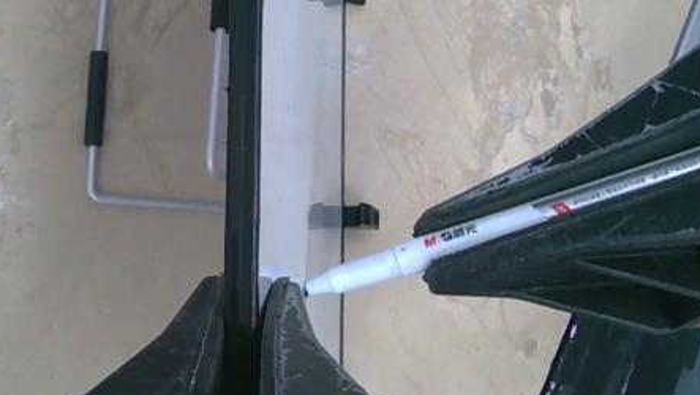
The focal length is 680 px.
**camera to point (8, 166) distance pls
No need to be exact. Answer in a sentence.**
I'd say 34 centimetres.

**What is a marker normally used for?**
Writing or drawing.

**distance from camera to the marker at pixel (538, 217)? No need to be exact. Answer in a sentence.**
Its depth is about 19 centimetres.

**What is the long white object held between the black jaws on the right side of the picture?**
It is a white marker pen.

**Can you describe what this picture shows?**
Black gripper jaws on the right hold a white pen with its tip near a black-edged board gripped by another pair of black jaws, above a worn beige surface with bent metal rods on the left.

